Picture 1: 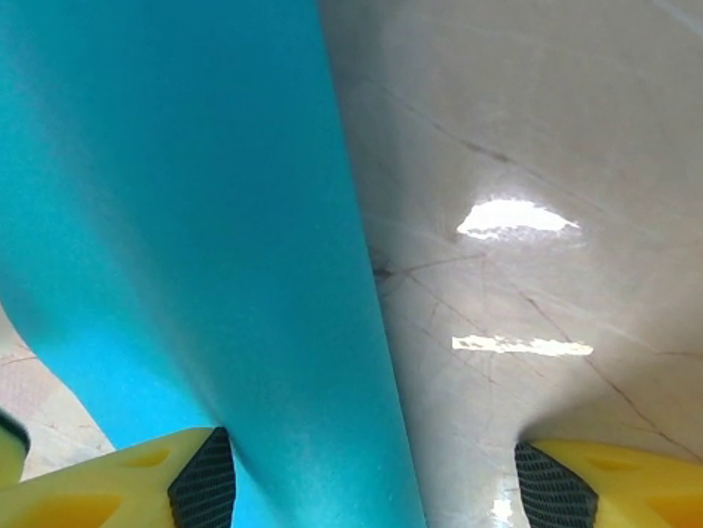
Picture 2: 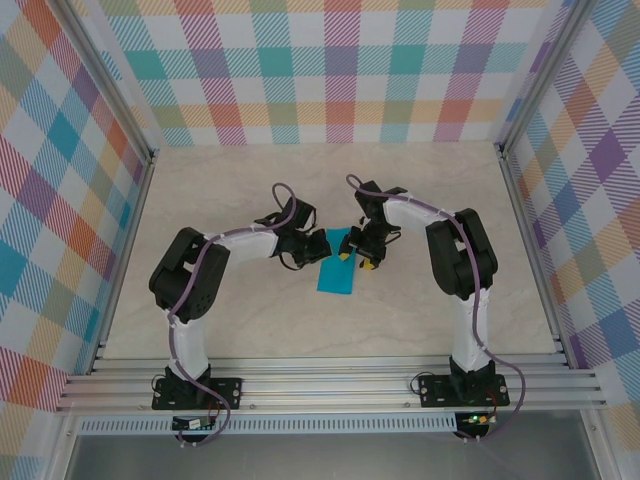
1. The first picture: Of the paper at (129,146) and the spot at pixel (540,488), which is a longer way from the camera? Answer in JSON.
{"answer": "spot at pixel (540,488)"}
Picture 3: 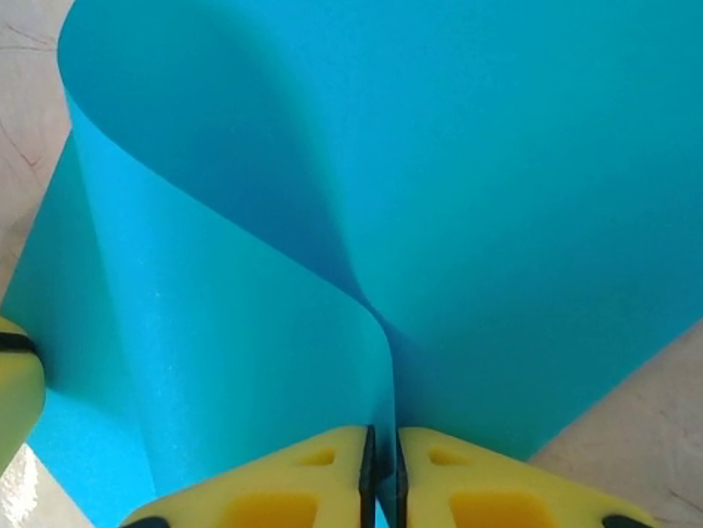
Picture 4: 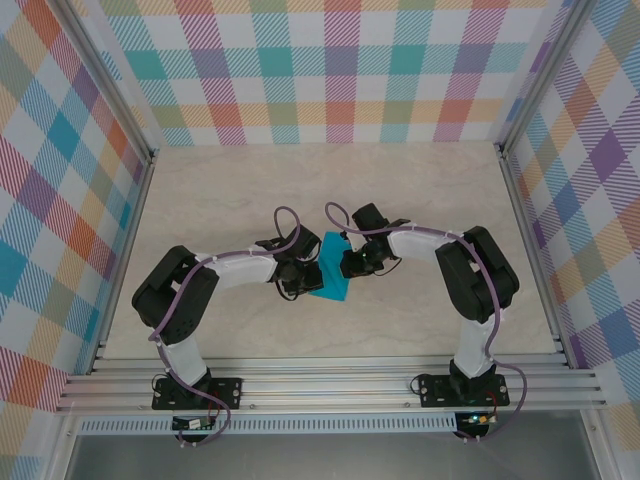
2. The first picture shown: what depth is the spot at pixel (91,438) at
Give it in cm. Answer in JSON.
{"answer_cm": 15.9}
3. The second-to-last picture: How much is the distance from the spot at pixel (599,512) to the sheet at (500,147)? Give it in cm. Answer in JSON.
{"answer_cm": 4.4}
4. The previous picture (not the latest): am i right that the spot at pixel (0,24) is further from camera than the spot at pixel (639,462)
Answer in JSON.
{"answer": true}
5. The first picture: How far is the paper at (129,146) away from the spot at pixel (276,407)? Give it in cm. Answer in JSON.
{"answer_cm": 4.1}
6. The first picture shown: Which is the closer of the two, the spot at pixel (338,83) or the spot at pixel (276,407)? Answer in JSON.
{"answer": "spot at pixel (338,83)"}
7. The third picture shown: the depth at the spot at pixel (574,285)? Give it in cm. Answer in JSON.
{"answer_cm": 7.4}
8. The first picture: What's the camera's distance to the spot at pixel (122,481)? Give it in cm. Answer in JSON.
{"answer_cm": 7.5}
